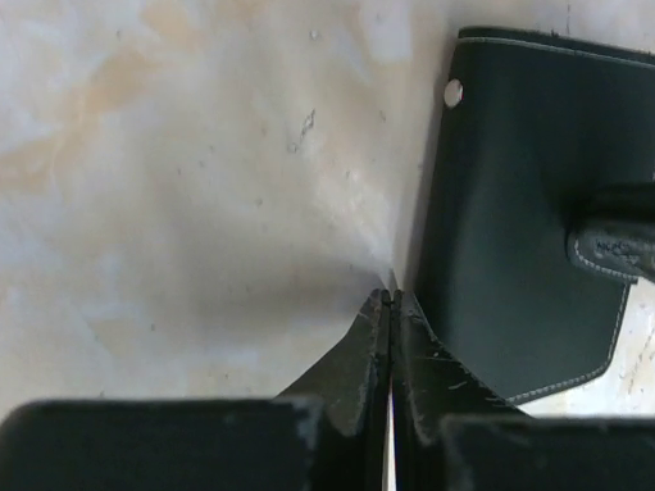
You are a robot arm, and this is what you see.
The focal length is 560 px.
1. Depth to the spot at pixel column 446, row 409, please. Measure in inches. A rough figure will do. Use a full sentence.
The distance between the lens and the spot at pixel column 446, row 409 is 3 inches.
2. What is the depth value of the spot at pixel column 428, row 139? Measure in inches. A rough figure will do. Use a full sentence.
The depth at the spot at pixel column 428, row 139 is 6 inches.
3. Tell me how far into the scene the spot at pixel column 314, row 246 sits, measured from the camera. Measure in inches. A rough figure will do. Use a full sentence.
Looking through the camera, the spot at pixel column 314, row 246 is about 6 inches away.
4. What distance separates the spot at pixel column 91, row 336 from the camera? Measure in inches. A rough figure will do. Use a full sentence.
The spot at pixel column 91, row 336 appears at a camera distance of 5 inches.
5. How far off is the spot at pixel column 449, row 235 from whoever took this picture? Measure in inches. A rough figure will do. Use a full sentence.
Measured from the camera, the spot at pixel column 449, row 235 is 6 inches away.
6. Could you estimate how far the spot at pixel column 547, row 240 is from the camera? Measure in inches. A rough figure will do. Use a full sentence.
The depth at the spot at pixel column 547, row 240 is 6 inches.
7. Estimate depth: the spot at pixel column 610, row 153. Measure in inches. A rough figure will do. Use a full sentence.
The z-distance from the camera to the spot at pixel column 610, row 153 is 6 inches.
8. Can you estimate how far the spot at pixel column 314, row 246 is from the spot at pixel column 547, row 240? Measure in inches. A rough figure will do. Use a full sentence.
Going straight from the spot at pixel column 547, row 240 to the spot at pixel column 314, row 246 covers 3 inches.
